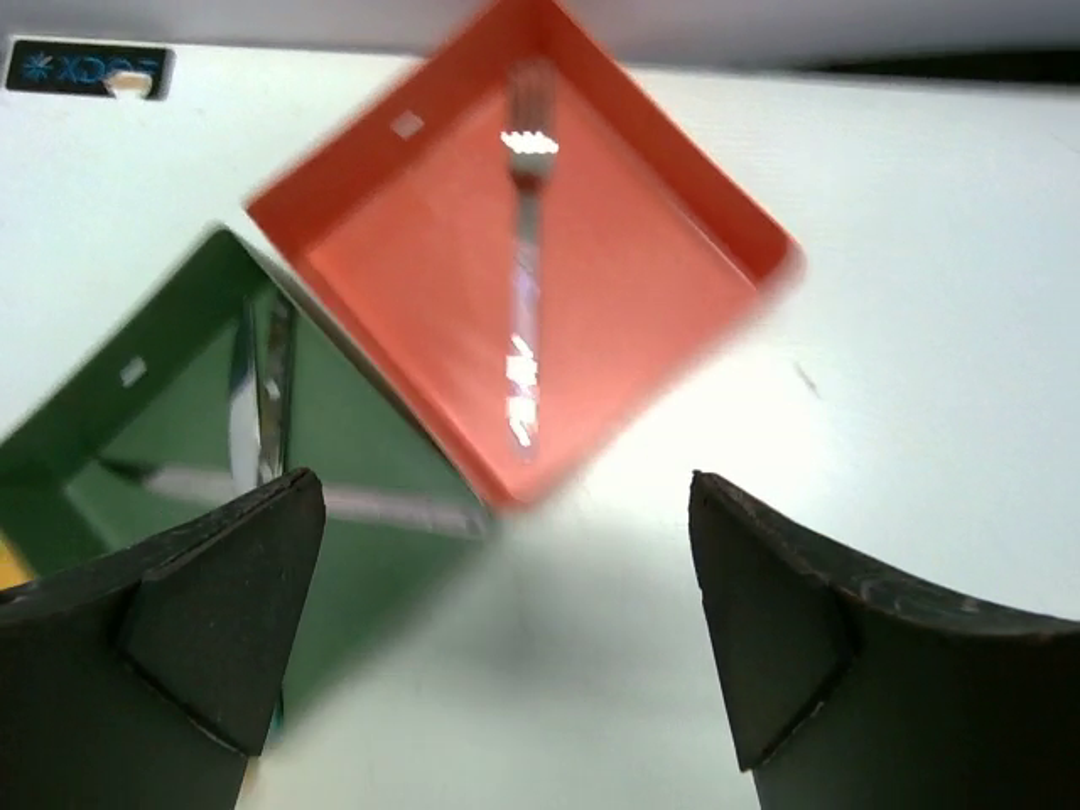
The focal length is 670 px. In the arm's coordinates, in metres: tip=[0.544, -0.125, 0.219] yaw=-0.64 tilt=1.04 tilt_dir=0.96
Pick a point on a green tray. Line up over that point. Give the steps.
Green tray: pixel (70, 513)
Where the gripper would land: (540, 504)
Error right in the picture ≈ -0.263 m
Error up in the picture ≈ -0.005 m
Picture right, in the arm's axes = (cos(yaw), sin(yaw)) = (cos(-0.64), sin(-0.64)) = (0.802, -0.597)
Picture up, in the arm's axes = (-sin(yaw), cos(yaw)) = (0.597, 0.802)
Move = error right · picture right + error up · picture up = -0.263 · (0.802, -0.597) + (-0.005) · (0.597, 0.802) = (-0.214, 0.153) m
Target = tip + move = (0.544, -0.125) + (-0.214, 0.153) = (0.330, 0.028) m
Length of the move = √((-0.214)² + 0.153²) = 0.263 m
Lined up before moving (within 0.02 m)? 0.263 ≥ 0.02, so no
